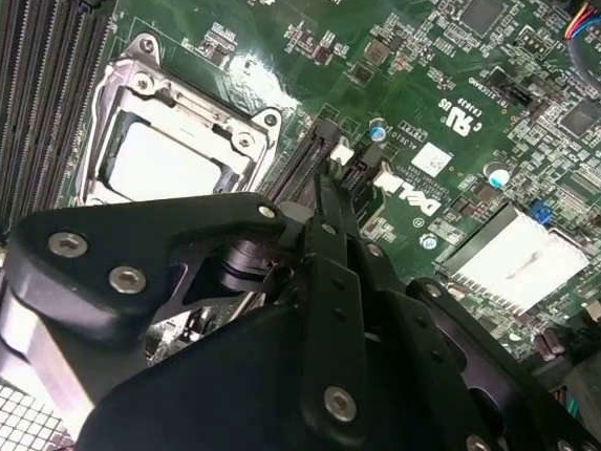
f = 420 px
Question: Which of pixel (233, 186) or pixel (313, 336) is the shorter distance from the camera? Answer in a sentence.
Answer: The nearer one is pixel (313, 336).

